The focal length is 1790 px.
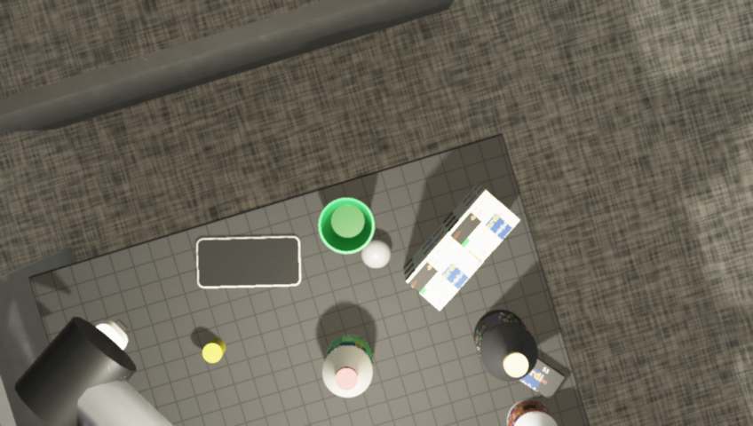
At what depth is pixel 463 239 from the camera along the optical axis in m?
2.347

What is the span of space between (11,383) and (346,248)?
0.501 m

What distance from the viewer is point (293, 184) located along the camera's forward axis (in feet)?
10.483

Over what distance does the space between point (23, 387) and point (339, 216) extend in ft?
1.926

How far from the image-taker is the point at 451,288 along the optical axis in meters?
2.351

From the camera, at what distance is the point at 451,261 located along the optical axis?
2.349 metres

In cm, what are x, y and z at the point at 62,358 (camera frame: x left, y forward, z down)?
(37.5, 213.9, 17.3)

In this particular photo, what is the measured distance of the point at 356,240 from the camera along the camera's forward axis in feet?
8.253

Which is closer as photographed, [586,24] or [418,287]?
[418,287]

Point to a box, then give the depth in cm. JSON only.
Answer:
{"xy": [543, 379], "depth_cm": 254.7}

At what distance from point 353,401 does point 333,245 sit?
253mm

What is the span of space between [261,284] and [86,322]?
406 millimetres

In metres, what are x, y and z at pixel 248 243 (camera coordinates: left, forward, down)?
(0.183, 2.556, 0.044)

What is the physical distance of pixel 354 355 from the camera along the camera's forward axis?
241.3 cm

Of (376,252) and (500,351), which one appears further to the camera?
(376,252)

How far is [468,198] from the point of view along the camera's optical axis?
97.87 inches

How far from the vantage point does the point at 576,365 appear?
321.3 centimetres

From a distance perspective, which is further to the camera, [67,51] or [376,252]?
[67,51]
